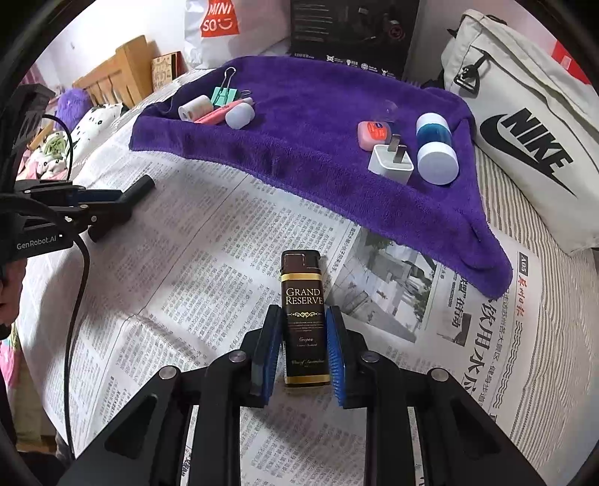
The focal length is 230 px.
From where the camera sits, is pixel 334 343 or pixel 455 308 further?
pixel 455 308

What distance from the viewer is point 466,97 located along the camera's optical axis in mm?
180

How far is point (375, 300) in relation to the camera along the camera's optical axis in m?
0.131

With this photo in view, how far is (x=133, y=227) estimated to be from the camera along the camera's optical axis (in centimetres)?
15.3

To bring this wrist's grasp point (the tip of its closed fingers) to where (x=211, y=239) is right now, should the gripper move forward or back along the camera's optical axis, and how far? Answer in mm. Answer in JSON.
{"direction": "forward", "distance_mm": 19}

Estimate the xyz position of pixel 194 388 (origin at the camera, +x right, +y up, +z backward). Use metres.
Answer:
(-0.038, -0.046, -0.063)

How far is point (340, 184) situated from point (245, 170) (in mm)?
78

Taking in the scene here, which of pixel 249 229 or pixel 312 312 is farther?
pixel 249 229

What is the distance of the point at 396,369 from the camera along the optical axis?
2.71 inches

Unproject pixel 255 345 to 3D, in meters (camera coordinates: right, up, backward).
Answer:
(-0.020, -0.037, -0.087)

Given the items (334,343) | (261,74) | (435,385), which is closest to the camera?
(435,385)

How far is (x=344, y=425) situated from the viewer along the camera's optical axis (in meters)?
0.095

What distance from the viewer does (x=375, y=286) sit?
0.444ft

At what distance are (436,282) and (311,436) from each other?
0.121 metres

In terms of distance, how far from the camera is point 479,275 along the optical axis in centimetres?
12.4

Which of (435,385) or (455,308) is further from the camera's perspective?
(455,308)

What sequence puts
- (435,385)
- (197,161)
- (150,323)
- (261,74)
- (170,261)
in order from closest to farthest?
(435,385) → (150,323) → (170,261) → (197,161) → (261,74)

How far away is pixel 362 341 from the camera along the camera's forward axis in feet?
0.302

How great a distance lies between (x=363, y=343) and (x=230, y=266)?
0.092m

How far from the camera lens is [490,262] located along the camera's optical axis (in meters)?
0.113

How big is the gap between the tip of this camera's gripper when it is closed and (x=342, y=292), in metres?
0.026

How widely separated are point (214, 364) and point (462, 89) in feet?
1.147

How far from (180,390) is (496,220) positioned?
10.27 inches

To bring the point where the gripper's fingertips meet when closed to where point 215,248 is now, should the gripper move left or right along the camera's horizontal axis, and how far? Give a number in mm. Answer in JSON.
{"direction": "left", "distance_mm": 60}

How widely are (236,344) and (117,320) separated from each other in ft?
0.296

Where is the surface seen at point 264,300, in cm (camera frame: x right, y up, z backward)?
(-2.3, -2.6, -13.0)

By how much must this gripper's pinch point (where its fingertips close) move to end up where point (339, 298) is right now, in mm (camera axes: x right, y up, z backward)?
(19, 11, -2)
